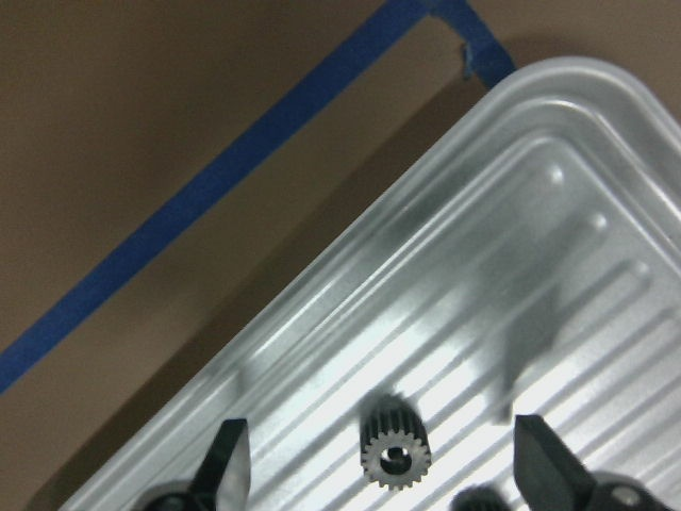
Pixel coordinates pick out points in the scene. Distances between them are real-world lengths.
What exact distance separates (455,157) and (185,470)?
135 mm

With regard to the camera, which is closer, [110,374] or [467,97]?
[467,97]

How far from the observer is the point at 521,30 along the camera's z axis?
0.14 metres

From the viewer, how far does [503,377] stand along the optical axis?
0.16 meters

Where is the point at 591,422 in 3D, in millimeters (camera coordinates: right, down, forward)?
(79, 53, 158)

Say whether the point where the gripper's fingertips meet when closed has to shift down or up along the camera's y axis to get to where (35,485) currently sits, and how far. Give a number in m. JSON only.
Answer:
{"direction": "down", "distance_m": 0.024}

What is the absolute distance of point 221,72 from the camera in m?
0.14

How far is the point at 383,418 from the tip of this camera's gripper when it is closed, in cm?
0.6

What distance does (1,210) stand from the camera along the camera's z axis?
156 mm

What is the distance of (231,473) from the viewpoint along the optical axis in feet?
0.39

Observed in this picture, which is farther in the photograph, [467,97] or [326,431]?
[326,431]

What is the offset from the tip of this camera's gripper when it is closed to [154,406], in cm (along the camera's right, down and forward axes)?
(-7.4, -0.7, 0.5)

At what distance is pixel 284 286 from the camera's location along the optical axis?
15.5 centimetres

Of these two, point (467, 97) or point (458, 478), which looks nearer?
point (467, 97)

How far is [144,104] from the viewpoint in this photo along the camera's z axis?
14.7 cm

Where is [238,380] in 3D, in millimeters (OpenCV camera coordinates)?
(-34, 40, 160)

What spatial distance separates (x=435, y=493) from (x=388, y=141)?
0.12 meters

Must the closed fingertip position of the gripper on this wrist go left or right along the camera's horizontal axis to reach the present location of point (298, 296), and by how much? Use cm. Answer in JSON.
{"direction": "left", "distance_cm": 2.5}

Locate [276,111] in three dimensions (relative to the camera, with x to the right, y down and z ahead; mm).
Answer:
(-20, -42, 146)

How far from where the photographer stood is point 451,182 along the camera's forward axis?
144 mm

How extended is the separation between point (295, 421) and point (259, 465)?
34mm

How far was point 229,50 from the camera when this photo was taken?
0.470ft

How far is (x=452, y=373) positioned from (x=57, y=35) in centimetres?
15.7

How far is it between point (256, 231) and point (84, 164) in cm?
5.7

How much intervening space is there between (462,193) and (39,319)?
0.14 meters
